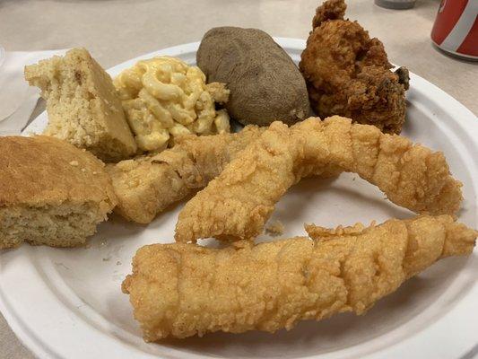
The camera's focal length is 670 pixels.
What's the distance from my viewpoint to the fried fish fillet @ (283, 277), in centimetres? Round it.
Approximately 32 cm.
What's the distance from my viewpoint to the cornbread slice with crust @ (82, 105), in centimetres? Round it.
Approximately 39 cm.
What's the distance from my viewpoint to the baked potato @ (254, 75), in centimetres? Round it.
Approximately 41 cm.
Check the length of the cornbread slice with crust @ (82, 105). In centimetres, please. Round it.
Around 7 cm, longest side.
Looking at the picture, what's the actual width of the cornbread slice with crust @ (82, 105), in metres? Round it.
That'd be about 0.05 m.
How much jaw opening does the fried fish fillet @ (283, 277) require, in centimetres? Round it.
roughly 4 cm
